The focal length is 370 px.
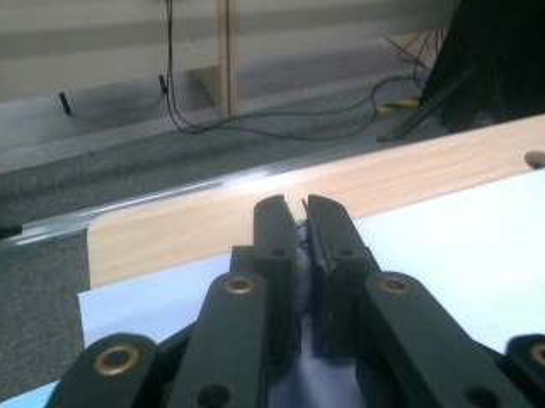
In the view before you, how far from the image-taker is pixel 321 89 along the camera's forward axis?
1.753 meters

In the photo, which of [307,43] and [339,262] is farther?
[307,43]

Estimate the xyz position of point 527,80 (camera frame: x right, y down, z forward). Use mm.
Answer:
(886, -430, 1306)

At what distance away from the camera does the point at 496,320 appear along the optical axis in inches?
11.96

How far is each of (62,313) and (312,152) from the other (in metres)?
1.005

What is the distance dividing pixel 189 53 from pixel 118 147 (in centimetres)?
44.1

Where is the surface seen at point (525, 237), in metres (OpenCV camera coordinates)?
(0.247, 0.032, 0.366)

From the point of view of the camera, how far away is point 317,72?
185.5cm

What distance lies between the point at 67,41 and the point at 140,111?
1.543 ft

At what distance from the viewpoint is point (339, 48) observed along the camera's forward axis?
2.030m

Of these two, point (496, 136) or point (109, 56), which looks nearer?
point (496, 136)

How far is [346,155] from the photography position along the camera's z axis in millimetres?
1460

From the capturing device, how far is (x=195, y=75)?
1.735 m

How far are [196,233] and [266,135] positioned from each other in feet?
3.887

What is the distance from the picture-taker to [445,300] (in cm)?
31.3

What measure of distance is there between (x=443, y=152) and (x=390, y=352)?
1.553 feet

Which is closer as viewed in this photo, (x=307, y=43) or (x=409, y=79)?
(x=307, y=43)

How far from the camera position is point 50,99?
1530 mm

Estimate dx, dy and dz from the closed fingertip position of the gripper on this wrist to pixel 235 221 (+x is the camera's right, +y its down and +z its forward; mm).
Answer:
(-44, 11, 264)

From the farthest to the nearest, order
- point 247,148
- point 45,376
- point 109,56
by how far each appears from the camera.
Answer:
point 247,148, point 109,56, point 45,376

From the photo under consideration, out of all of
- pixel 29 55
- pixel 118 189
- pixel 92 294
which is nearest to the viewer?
pixel 92 294

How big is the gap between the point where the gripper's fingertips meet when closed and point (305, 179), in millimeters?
317

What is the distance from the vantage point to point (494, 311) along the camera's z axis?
1.012 ft

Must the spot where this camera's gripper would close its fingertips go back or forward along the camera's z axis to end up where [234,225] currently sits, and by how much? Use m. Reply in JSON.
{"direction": "forward", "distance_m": 0.261}

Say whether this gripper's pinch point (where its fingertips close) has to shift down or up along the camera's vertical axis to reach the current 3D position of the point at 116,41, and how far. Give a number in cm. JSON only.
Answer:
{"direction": "up", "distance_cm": 51.5}

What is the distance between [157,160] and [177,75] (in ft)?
1.900

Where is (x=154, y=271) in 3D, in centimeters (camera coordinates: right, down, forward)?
(-10.8, 6.1, 33.3)
